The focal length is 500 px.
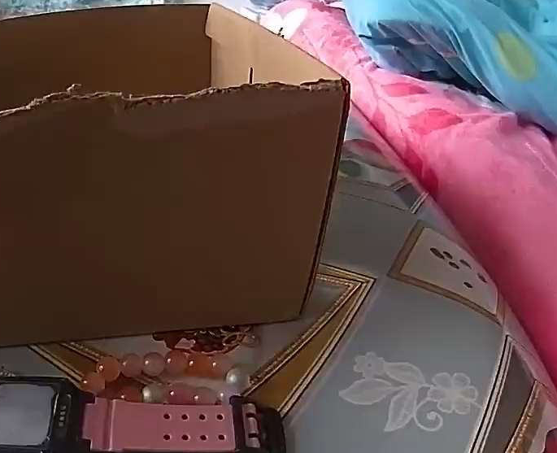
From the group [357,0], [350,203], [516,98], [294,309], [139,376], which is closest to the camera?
[139,376]

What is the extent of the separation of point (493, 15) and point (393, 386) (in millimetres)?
458

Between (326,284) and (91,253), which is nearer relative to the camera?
(91,253)

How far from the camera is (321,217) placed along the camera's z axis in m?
0.205

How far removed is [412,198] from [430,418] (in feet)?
0.589

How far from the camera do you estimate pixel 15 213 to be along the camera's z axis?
154 millimetres

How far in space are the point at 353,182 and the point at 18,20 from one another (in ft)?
0.852

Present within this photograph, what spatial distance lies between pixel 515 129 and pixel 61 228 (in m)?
0.454

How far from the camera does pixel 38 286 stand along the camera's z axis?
175mm

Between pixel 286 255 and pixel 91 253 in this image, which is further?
pixel 286 255

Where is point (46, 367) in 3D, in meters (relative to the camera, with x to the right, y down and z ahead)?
(-0.097, 0.058, 0.188)

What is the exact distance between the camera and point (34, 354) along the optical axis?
193 mm

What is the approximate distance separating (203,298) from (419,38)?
0.439m

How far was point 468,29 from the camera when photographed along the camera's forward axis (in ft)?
1.580

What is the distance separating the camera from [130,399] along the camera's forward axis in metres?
0.177

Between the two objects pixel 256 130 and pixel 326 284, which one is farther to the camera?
pixel 326 284

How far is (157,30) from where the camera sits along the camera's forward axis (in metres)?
0.336

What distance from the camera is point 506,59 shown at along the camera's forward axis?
0.476 m

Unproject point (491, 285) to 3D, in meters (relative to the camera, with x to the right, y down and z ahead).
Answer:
(0.126, 0.027, 0.274)

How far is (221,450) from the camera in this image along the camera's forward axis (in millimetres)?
164

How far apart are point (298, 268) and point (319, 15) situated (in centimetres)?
69.8

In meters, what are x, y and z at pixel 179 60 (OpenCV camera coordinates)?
(-0.065, -0.124, 0.350)

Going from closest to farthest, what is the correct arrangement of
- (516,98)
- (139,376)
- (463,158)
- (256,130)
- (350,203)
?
(256,130) < (139,376) < (350,203) < (463,158) < (516,98)
